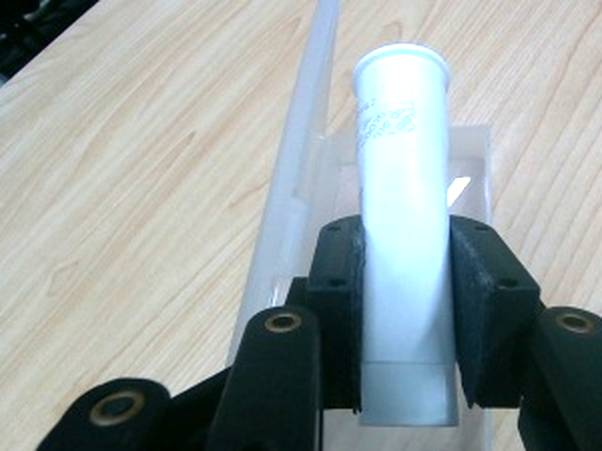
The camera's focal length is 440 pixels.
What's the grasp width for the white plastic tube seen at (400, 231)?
Somewhere near 19mm.
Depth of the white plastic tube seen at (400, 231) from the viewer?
I'd estimate 98mm.
